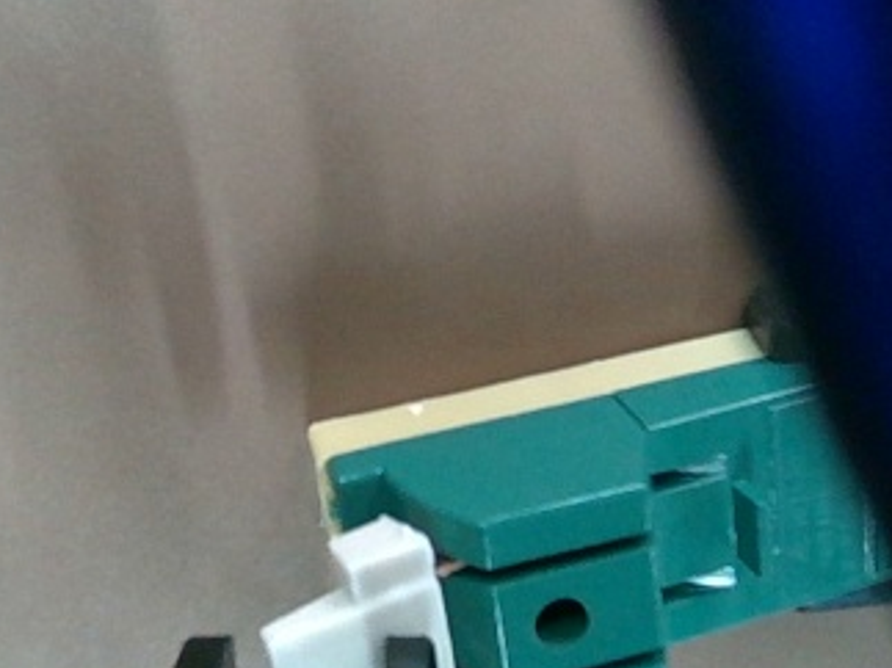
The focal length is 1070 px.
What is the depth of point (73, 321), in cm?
18.4
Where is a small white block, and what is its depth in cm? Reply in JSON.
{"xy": [324, 650], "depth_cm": 15.6}
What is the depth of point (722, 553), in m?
0.183
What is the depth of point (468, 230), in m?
0.191
